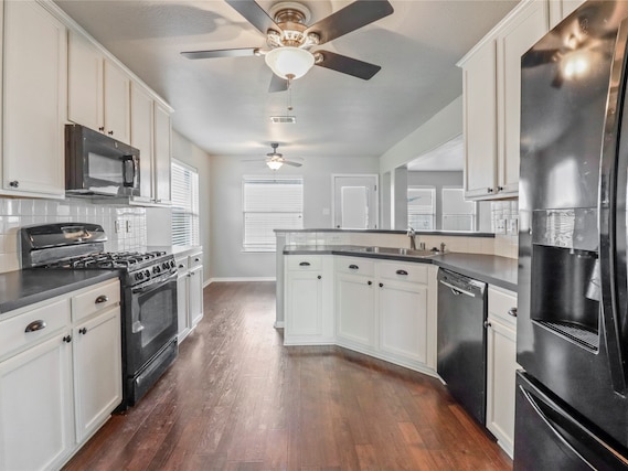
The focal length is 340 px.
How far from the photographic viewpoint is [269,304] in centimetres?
473

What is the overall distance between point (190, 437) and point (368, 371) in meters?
1.36

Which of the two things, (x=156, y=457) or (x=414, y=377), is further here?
(x=414, y=377)

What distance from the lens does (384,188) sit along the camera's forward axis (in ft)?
21.6

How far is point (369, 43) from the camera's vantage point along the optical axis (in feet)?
7.74

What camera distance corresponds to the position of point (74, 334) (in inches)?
64.6

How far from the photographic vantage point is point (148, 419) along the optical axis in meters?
2.01

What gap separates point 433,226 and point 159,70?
686 cm

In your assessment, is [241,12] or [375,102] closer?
[241,12]

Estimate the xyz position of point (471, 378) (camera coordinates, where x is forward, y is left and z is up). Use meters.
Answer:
(2.00, -0.91, -0.82)

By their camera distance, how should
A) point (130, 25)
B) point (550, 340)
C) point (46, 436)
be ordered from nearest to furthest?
point (550, 340) < point (46, 436) < point (130, 25)

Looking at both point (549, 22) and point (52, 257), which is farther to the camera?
point (52, 257)

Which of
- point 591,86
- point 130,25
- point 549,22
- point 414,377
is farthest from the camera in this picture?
point 414,377

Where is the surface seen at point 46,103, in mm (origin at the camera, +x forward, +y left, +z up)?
(1903, 1504, 746)

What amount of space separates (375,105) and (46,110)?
2.88 meters

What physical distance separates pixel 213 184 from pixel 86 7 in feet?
14.9

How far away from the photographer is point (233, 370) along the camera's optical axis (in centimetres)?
269

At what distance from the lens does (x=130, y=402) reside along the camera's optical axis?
2.11 m

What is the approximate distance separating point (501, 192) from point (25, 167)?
271 centimetres

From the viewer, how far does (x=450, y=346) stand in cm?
225

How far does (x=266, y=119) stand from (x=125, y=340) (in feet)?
9.69

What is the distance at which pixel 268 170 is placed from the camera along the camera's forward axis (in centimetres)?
654

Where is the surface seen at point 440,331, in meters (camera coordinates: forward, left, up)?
(2.38, -0.87, -0.66)
